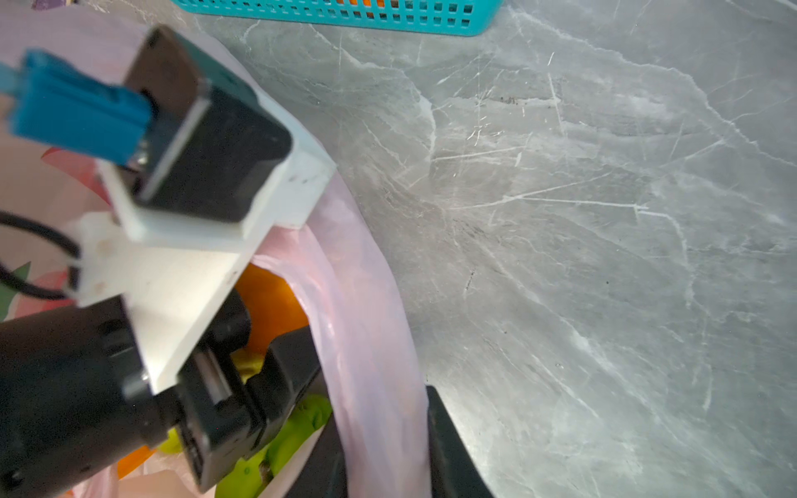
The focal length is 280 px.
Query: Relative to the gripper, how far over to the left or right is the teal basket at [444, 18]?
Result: Right 45 millimetres
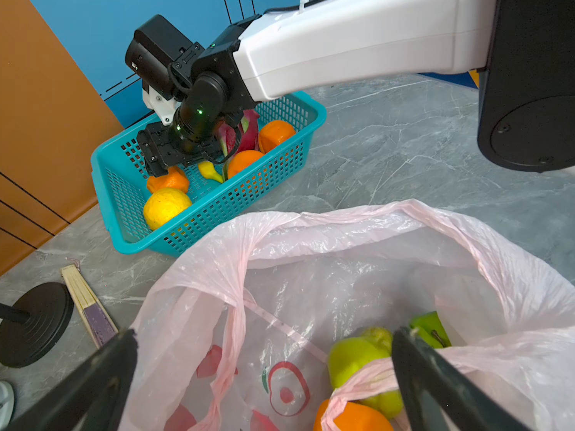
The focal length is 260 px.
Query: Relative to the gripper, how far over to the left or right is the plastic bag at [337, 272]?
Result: Right 101 millimetres
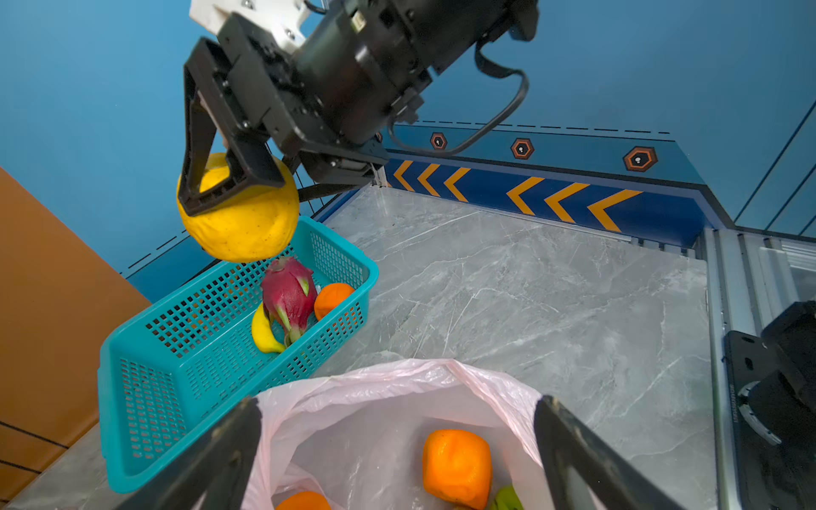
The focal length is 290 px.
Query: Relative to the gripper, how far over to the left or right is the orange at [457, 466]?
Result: Right 59 millimetres
